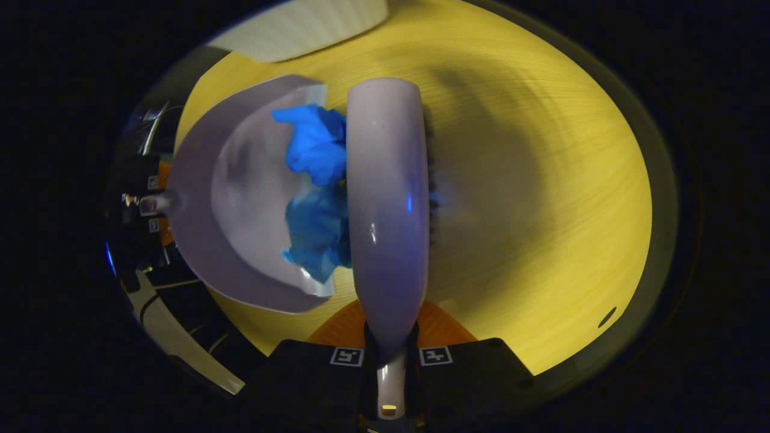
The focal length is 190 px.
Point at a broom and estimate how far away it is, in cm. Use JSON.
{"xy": [388, 198], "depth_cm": 7.9}
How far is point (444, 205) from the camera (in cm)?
11.8
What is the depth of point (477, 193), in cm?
11.3
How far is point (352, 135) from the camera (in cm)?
8.2
